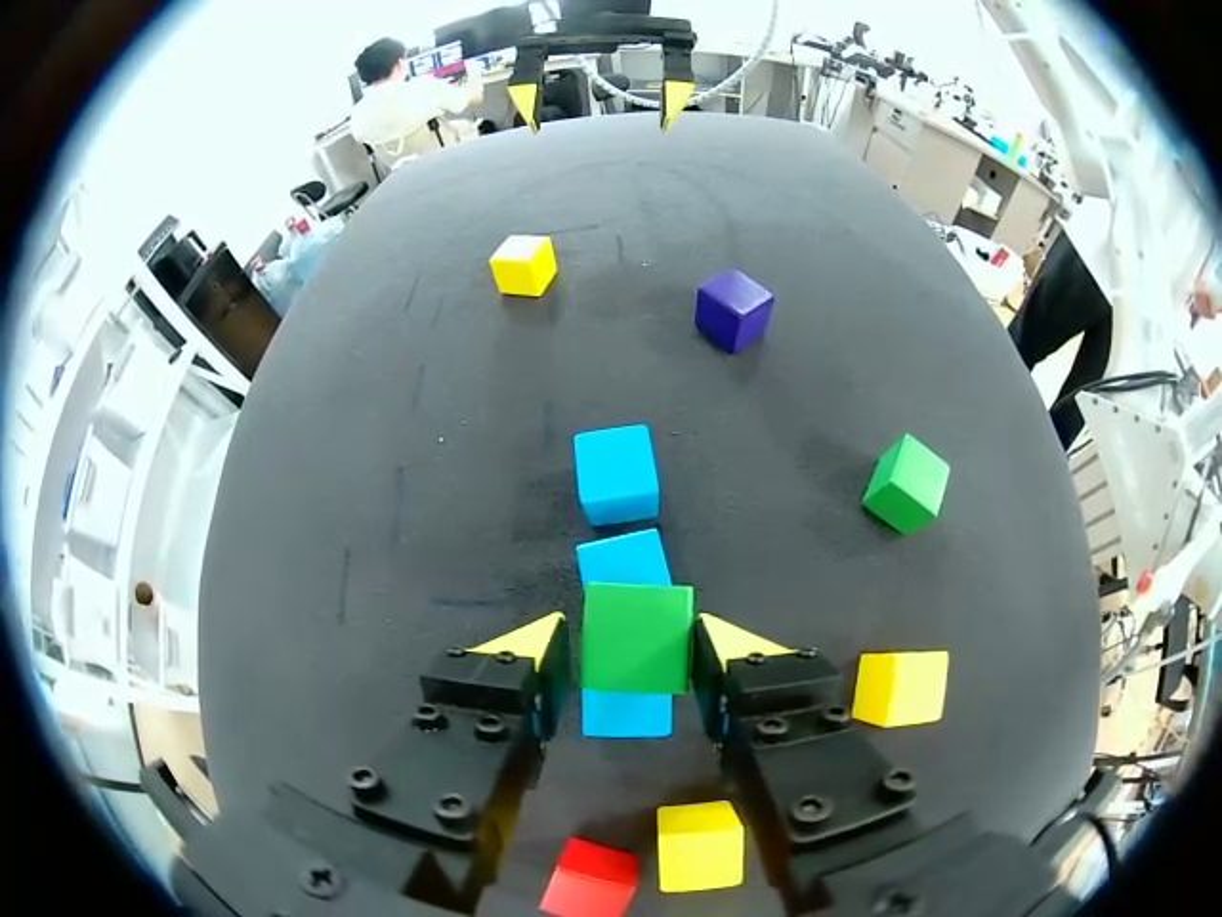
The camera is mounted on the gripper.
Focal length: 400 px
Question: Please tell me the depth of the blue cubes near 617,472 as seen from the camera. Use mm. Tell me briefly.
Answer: The blue cubes near 617,472 has a depth from the camera of 153 mm.

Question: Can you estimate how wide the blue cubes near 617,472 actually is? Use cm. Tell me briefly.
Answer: For the blue cubes near 617,472, the width is 3.0 cm.

